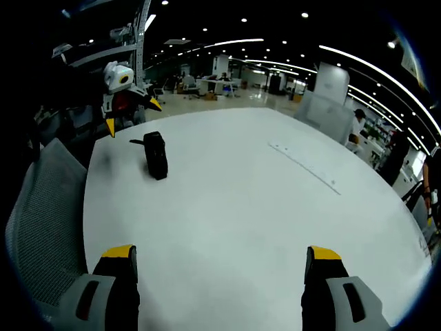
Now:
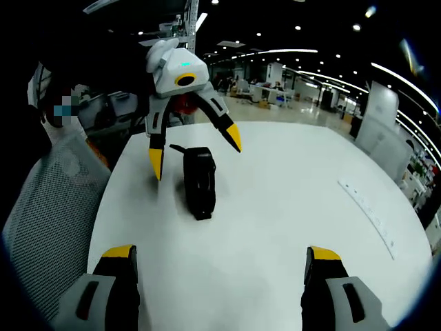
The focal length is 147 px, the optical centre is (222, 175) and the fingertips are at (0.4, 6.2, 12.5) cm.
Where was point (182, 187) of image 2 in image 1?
[146, 166]
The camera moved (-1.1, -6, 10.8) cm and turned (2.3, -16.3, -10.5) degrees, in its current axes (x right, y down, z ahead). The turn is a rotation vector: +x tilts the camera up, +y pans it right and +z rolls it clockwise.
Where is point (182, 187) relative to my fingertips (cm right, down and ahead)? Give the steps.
Match in image 1: (146, 166)
Lens distortion: too large to triangulate
Depth ≈ 25.8 cm
Right of the camera = (x - centre x) × depth / focal length = (182 - 222) × 25.8 / 147 = -7.0 cm
Down from the camera = (y - centre y) × depth / focal length = (187 - 175) × 25.8 / 147 = 2.1 cm
Offset = (right, down, depth) - fingertips = (-7.0, 2.1, 25.8) - (0.4, 6.2, 12.5) = (-7.4, -4.1, 13.3) cm
Between the fingers? no
